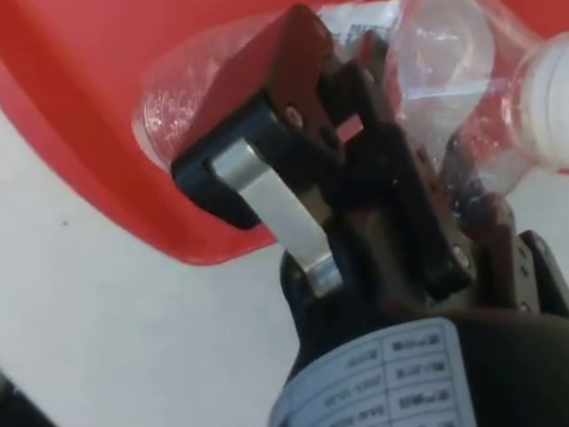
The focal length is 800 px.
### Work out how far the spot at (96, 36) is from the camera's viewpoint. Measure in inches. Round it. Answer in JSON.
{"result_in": 18}

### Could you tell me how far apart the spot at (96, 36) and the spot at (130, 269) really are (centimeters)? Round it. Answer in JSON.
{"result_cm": 17}

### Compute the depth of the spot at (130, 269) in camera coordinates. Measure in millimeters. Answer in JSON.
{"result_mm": 553}

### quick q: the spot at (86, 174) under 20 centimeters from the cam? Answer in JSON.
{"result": false}

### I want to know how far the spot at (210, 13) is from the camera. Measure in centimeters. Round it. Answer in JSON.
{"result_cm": 43}

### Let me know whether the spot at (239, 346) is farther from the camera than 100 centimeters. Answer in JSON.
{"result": false}

